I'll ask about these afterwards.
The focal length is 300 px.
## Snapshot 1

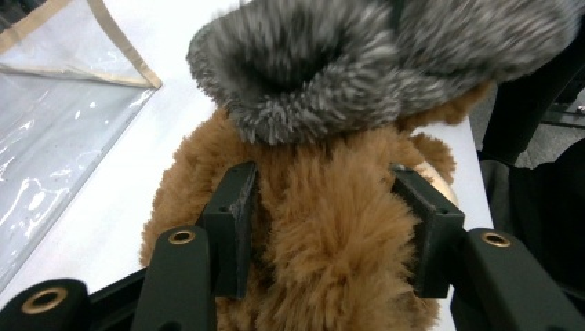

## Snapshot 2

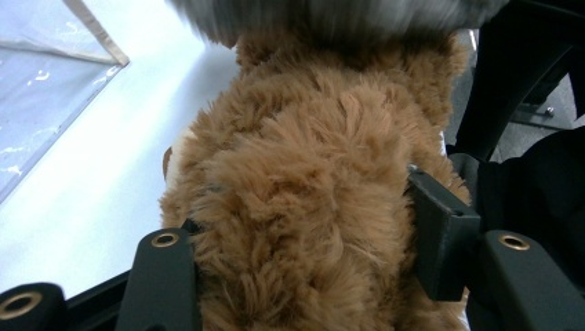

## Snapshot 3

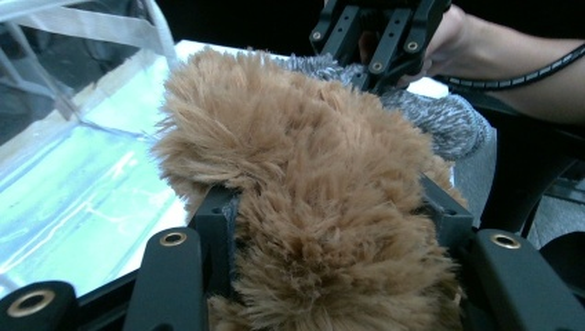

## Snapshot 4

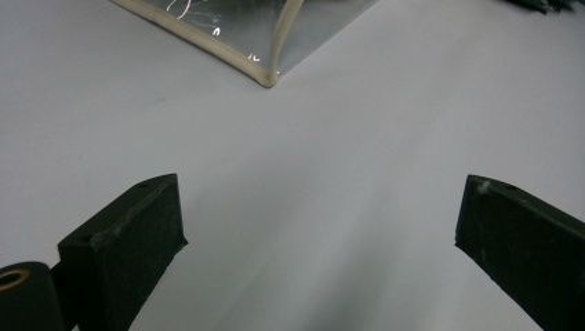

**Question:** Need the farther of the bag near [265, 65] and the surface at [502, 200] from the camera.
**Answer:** bag near [265, 65]

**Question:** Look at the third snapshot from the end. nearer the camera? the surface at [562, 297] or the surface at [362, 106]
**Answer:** surface at [562, 297]

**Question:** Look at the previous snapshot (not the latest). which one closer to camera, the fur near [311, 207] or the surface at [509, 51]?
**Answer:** fur near [311, 207]

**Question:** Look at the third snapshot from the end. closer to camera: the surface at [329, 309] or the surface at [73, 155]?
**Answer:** surface at [329, 309]

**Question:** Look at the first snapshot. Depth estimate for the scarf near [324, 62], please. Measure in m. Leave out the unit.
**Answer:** 0.081

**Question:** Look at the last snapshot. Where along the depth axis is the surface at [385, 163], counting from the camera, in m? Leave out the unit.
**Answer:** 0.180

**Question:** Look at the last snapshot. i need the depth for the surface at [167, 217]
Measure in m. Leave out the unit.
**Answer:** 0.083

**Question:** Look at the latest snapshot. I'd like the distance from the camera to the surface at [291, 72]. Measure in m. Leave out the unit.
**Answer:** 0.218

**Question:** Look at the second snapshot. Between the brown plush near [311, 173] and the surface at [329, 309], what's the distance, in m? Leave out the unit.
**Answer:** 0.031

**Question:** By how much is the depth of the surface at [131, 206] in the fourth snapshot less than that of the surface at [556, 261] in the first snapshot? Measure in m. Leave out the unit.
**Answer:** 0.169

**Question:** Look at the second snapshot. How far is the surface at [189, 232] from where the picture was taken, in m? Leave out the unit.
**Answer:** 0.072

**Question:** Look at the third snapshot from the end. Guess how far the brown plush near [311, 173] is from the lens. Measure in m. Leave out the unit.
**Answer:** 0.073

